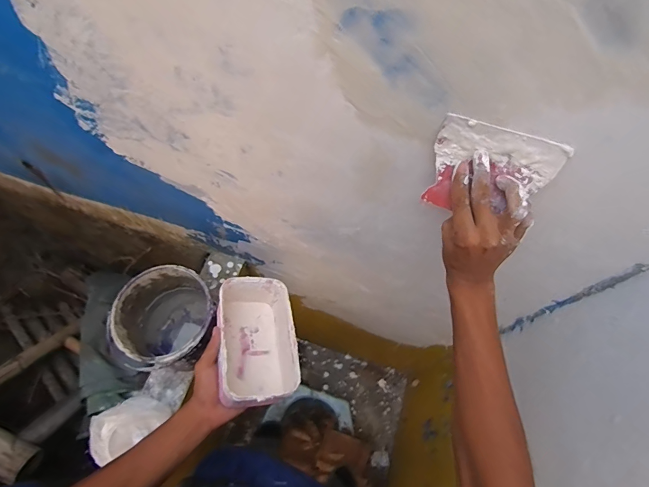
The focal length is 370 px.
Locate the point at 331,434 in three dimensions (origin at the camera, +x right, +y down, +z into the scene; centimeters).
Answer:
(2.9, 76.1, 145.9)

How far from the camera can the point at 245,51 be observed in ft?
1.26

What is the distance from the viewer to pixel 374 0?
299 millimetres

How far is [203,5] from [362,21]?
161mm

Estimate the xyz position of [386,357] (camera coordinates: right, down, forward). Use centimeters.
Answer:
(26.6, 48.9, 156.0)

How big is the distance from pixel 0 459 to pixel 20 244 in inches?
28.13

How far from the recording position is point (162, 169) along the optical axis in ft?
2.19

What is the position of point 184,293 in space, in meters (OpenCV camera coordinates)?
(-0.334, 0.120, 0.876)

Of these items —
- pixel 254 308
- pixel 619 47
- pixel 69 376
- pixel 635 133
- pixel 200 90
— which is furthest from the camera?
pixel 69 376

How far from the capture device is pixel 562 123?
0.34m

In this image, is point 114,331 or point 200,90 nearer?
point 200,90

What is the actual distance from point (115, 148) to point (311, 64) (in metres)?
0.45

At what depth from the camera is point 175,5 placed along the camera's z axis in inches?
14.44

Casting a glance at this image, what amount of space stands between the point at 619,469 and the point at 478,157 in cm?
40.8

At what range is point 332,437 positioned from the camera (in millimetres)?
1443

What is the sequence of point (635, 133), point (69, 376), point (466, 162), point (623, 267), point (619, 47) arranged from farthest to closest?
point (69, 376) > point (623, 267) > point (466, 162) > point (635, 133) > point (619, 47)

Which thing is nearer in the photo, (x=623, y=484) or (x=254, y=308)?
(x=623, y=484)

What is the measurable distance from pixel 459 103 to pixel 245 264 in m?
0.71

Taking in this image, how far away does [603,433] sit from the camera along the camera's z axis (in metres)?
0.47

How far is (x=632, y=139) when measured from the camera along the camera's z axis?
12.89 inches

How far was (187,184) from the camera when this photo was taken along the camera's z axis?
67.9 cm

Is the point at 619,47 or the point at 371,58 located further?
the point at 371,58

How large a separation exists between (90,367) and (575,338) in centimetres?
115.3
